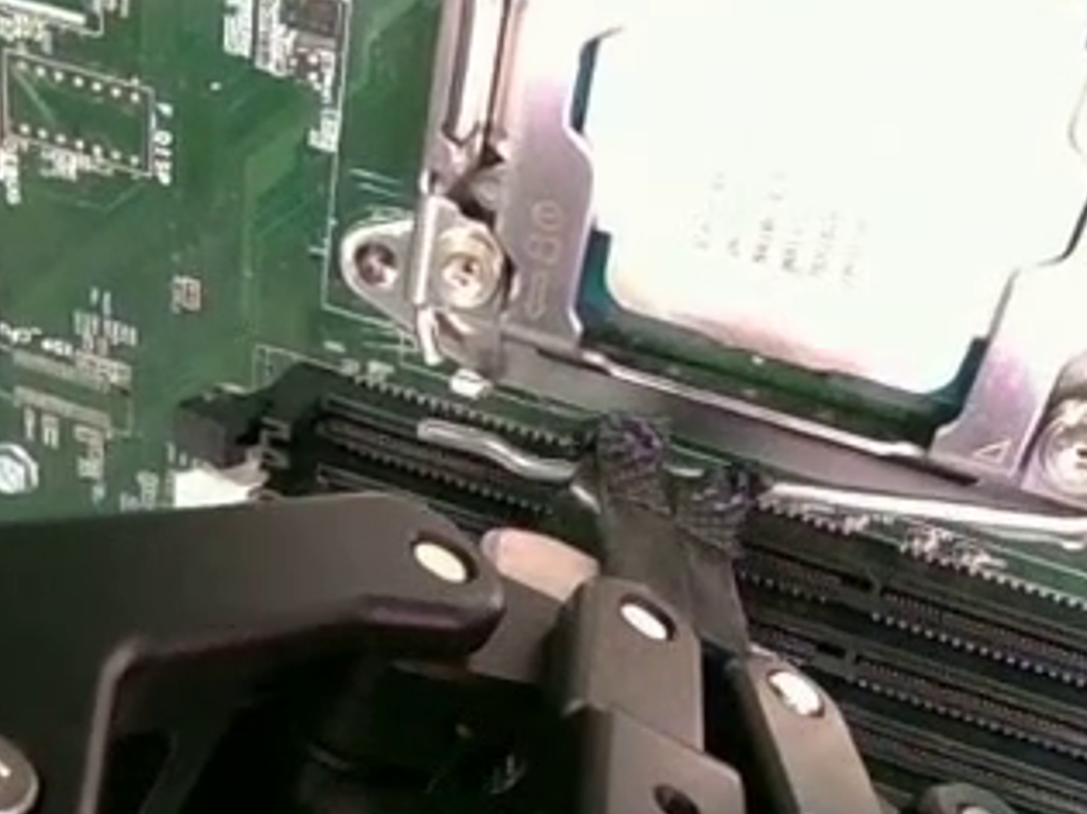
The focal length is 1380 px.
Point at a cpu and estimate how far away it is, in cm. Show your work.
Position in the image: (885, 143)
Endpoints: (601, 65), (1082, 202)
Size in pixels = sqrt((1082 - 601)^2 + (202 - 65)^2) = 500 px
Real size: about 4.8 cm
Distance = focal length * real size / size in pixels = 1380 * 4.8 / 500 = 13.2 cm
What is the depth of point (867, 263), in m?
0.14
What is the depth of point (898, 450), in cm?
14.8
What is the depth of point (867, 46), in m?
0.13
